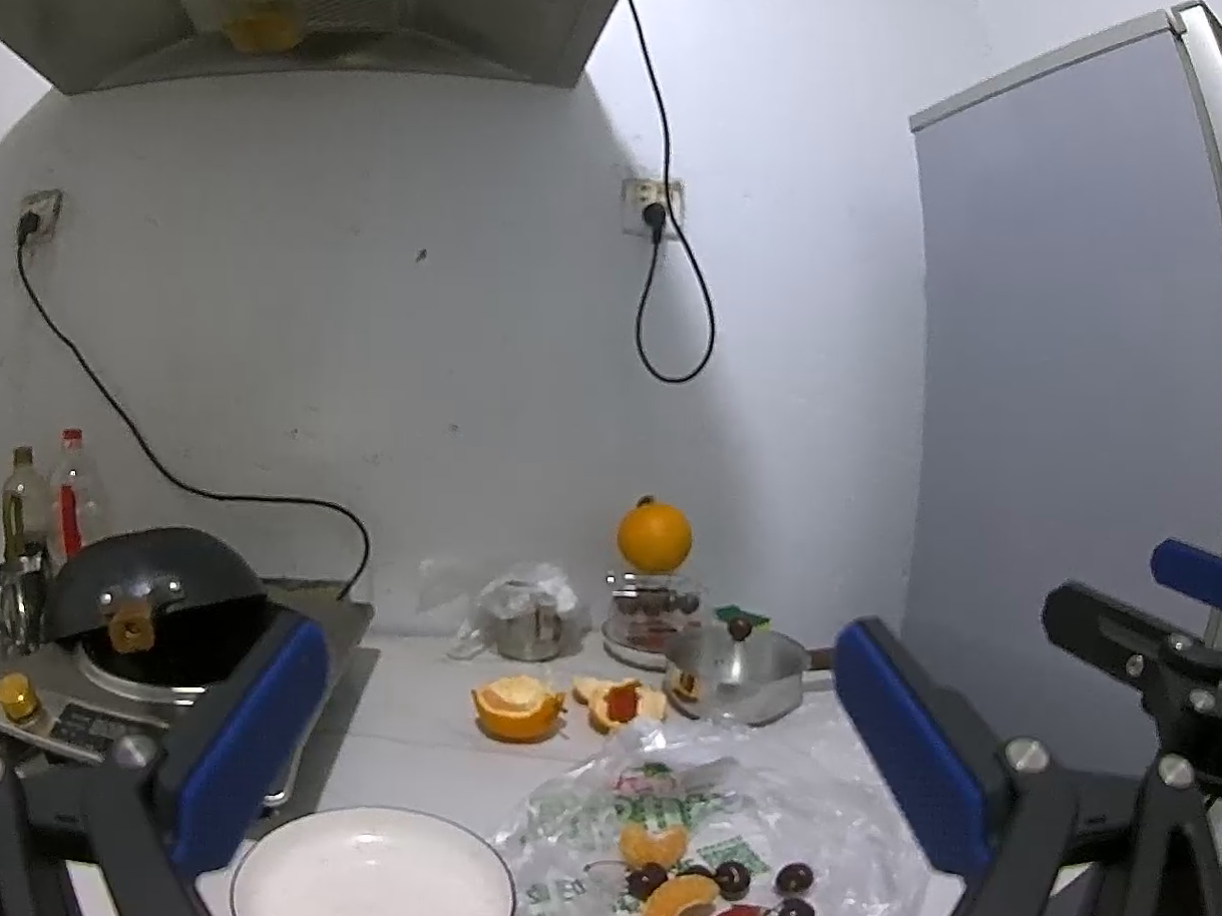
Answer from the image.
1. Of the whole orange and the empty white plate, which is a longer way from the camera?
whole orange
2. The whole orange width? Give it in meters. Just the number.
0.098
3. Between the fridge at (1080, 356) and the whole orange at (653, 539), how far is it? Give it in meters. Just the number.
0.565
